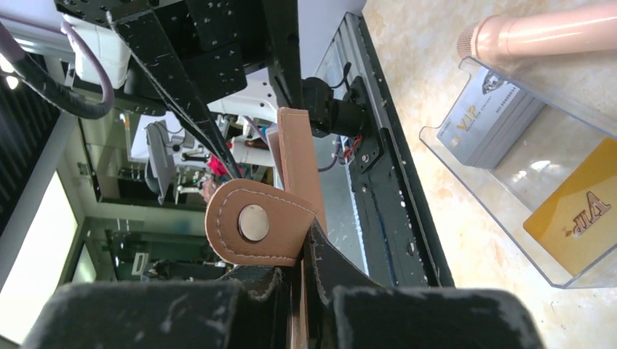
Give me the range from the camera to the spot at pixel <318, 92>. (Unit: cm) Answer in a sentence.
The camera sees the spot at pixel <318, 92> at a depth of 51.4 centimeters.
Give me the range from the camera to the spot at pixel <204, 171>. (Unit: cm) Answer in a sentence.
The camera sees the spot at pixel <204, 171> at a depth of 361.5 centimeters.
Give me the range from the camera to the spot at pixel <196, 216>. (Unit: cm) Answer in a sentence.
The camera sees the spot at pixel <196, 216> at a depth of 472.7 centimeters.
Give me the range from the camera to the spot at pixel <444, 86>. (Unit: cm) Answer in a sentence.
The camera sees the spot at pixel <444, 86> at a depth of 40.9 centimeters.
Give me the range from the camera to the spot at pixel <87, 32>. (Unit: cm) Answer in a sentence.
The camera sees the spot at pixel <87, 32> at a depth of 30.6 centimeters.
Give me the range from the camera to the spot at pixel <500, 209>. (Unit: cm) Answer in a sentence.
The camera sees the spot at pixel <500, 209> at a depth of 31.3 centimeters.
